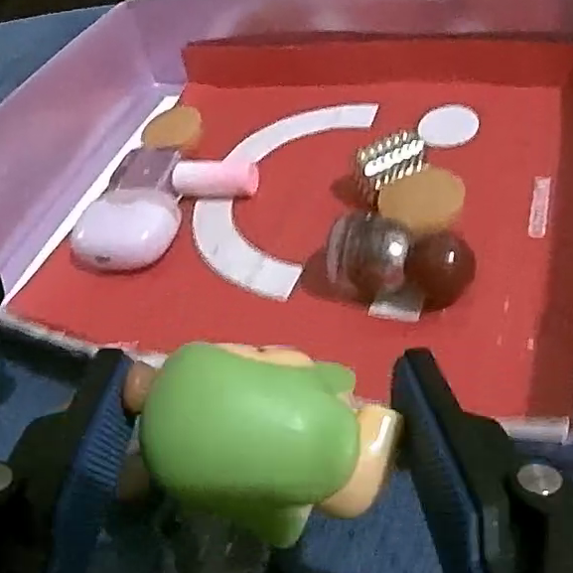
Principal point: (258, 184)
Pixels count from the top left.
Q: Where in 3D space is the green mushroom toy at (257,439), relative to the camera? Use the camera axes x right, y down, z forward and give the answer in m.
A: (-0.001, 0.037, 0.092)
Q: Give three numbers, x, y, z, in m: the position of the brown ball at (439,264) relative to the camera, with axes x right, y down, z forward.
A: (0.065, 0.021, 0.216)
